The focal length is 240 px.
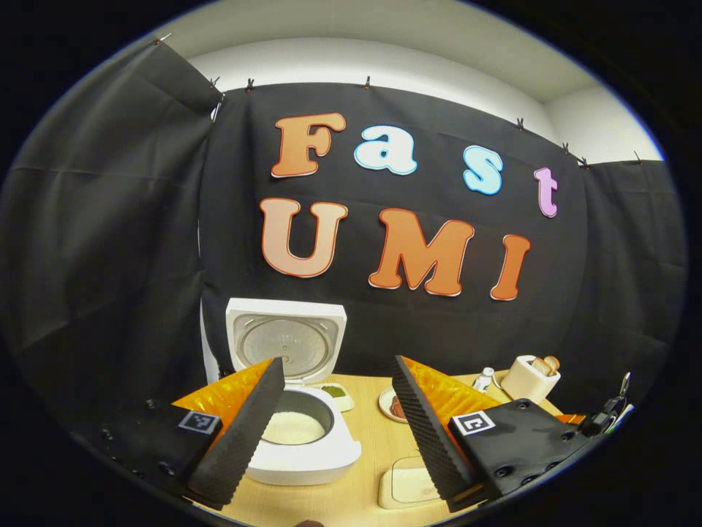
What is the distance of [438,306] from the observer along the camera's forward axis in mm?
828

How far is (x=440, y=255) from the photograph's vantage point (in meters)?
0.796

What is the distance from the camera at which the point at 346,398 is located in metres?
0.646

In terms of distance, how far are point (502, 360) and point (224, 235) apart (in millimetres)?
1392

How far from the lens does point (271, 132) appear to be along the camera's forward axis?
0.774 m

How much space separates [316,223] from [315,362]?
0.533 metres

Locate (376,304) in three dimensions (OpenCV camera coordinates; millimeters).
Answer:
(96, 171, 842)

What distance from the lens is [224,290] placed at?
893 mm

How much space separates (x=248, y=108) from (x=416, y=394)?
3.874 ft

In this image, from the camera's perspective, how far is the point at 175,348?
25.99 inches

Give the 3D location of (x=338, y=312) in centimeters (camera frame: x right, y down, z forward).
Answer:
(-2.5, 11.1, 45.3)

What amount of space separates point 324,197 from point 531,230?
0.866m

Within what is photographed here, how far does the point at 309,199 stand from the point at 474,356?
1.000 metres

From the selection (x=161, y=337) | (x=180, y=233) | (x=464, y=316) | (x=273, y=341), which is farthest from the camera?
(x=464, y=316)

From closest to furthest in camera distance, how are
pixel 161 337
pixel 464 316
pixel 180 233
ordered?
pixel 161 337 → pixel 180 233 → pixel 464 316

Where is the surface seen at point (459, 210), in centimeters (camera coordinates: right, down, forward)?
(40.1, -22.0, 77.6)

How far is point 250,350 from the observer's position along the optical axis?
1.438ft

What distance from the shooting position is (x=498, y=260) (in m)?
0.789

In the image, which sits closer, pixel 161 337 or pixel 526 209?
pixel 161 337

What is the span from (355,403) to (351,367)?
0.253 metres

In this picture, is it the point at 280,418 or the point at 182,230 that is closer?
the point at 280,418

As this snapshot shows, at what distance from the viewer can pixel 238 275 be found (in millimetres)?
894

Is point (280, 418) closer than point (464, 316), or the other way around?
point (280, 418)
